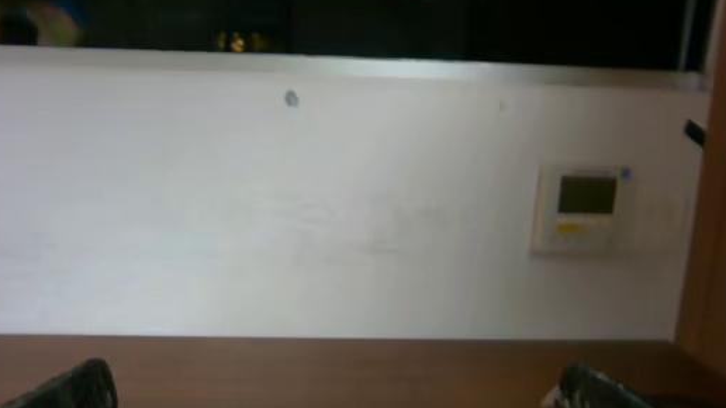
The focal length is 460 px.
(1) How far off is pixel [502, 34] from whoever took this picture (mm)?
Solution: Estimated at 663 mm.
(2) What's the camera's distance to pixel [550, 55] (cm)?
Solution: That's 67.5 cm.
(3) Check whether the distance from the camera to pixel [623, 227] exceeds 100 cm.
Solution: no
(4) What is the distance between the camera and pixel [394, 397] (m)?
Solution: The depth is 0.522 m.
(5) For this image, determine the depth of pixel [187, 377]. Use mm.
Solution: Estimated at 531 mm.
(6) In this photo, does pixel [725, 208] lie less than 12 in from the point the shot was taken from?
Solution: no
